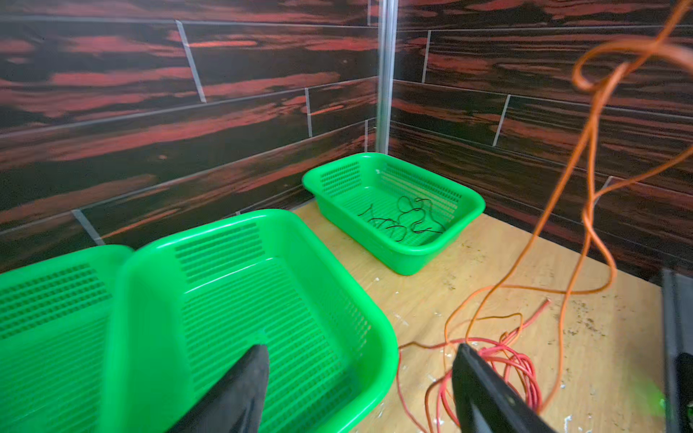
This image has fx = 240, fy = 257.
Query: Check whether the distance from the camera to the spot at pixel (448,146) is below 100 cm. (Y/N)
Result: Y
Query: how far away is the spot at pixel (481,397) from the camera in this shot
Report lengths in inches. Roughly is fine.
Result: 3 in
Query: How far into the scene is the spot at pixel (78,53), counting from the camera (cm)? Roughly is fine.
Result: 32 cm
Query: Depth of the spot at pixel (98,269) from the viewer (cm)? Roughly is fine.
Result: 38 cm
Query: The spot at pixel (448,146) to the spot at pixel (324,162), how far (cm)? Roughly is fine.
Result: 35 cm
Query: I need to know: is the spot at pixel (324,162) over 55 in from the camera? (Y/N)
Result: N
